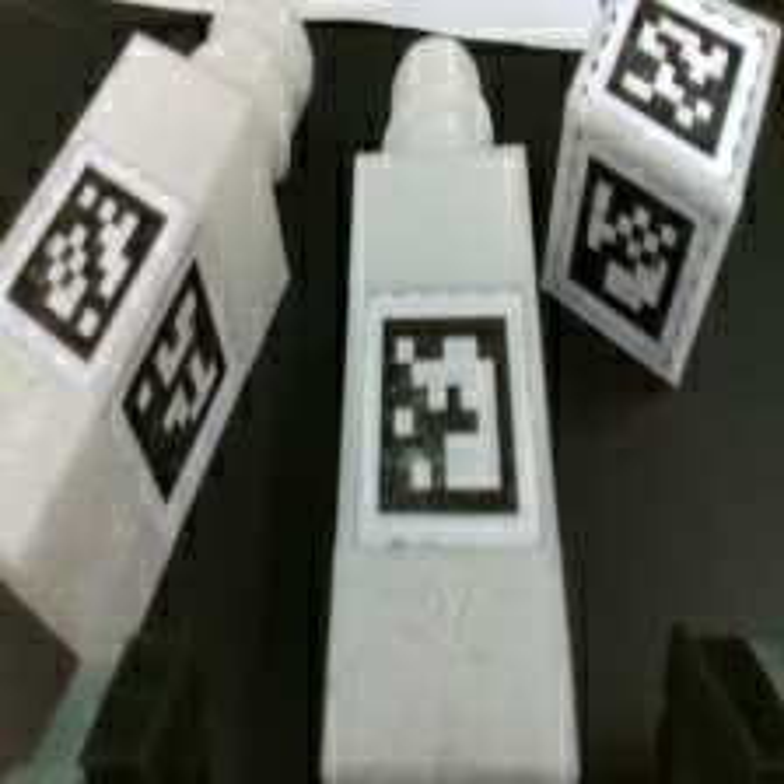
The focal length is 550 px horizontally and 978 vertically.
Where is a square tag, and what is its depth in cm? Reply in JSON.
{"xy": [446, 425], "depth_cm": 8.1}
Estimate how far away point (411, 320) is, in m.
0.088
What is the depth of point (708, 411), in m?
0.113
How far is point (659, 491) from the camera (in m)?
0.108
